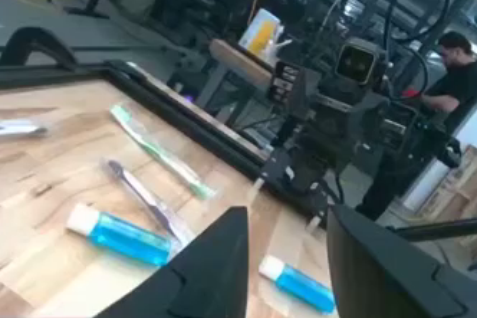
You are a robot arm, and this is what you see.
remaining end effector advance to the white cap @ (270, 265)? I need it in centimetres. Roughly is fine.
34 cm

